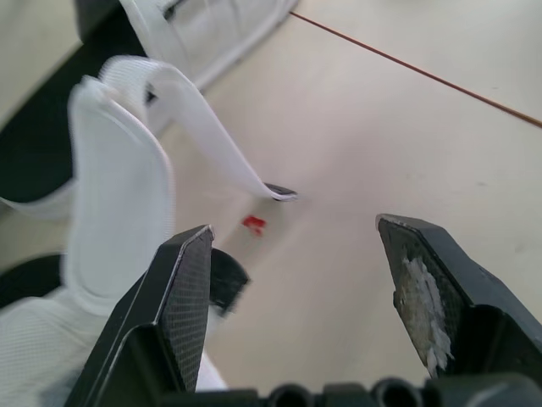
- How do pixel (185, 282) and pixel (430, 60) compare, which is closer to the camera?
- Pixel (185, 282)
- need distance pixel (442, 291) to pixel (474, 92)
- 169mm
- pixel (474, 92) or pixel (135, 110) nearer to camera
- Pixel (135, 110)
